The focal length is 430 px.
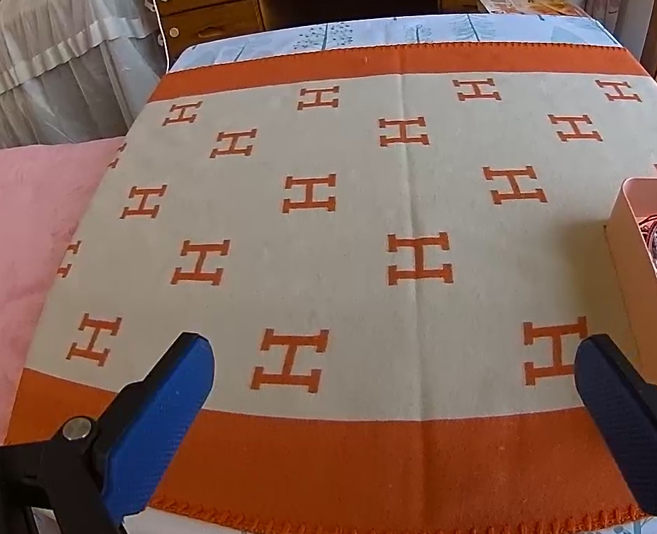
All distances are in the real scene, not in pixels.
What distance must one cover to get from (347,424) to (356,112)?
307 mm

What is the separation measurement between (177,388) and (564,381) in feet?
0.75

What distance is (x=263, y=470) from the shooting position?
241 mm

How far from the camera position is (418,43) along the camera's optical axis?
1.610 ft

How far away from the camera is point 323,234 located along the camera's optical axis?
336mm

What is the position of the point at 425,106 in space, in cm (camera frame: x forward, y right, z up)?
(41.1, 9.7, 16.4)

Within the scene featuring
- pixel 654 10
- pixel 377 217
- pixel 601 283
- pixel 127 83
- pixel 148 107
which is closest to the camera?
pixel 601 283

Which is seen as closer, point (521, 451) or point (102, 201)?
point (521, 451)

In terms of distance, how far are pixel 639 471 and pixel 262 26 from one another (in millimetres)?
1279

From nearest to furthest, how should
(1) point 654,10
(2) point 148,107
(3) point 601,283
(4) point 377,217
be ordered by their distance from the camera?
1. (3) point 601,283
2. (4) point 377,217
3. (2) point 148,107
4. (1) point 654,10

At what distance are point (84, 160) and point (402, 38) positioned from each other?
24.31 inches

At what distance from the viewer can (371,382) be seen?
0.858ft

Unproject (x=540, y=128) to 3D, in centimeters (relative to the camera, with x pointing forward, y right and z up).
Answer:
(36.4, 20.3, 13.2)

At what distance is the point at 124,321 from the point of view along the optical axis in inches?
12.69

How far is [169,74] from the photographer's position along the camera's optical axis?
0.56 metres

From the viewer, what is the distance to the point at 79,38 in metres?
1.04

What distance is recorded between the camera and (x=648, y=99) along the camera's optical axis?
0.36 metres

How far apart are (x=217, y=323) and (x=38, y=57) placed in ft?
4.65

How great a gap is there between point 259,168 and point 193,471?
27.0 centimetres

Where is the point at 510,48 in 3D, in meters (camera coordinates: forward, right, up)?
(0.459, 0.225, 0.275)

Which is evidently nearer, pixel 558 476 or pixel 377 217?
pixel 558 476

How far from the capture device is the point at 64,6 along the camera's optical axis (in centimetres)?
96.4

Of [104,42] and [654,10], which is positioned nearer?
[654,10]
